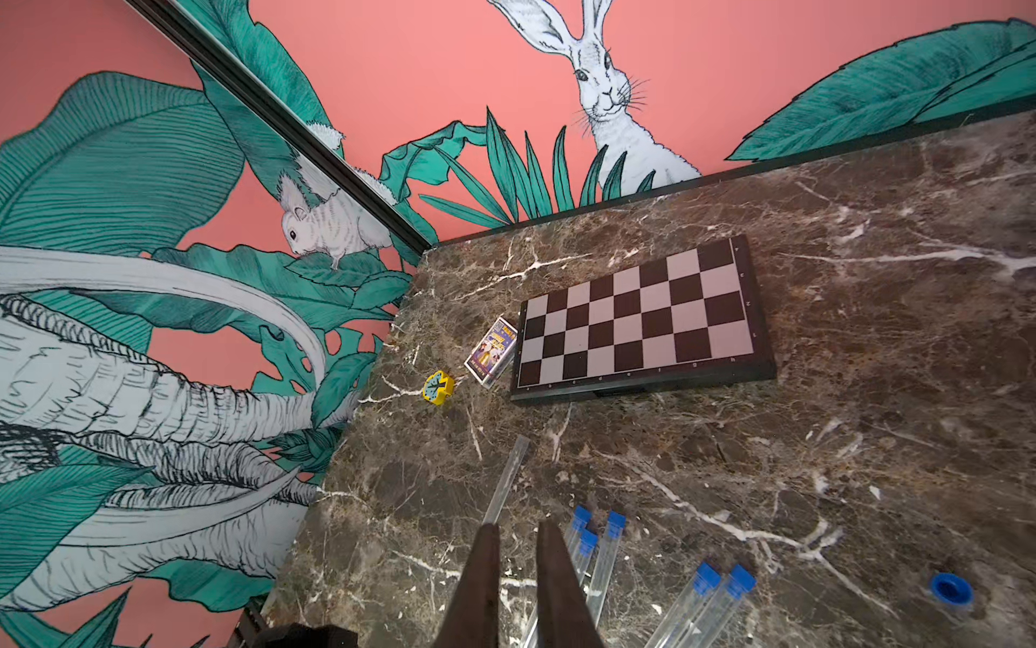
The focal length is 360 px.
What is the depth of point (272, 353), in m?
0.655
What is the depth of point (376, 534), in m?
0.528
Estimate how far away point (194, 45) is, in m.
0.561
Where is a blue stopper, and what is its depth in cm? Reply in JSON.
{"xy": [742, 581], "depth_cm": 27.4}
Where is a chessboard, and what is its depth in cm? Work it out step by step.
Pixel: (663, 325)
Opposite edges: (516, 360), (760, 305)
Apparent span = sqrt((760 - 516)**2 + (360 - 305)**2) = 250 px
Physical span ~ 27.3 cm
Depth = focal length * physical span / apparent span = 360 * 27.3 / 250 = 39.3 cm
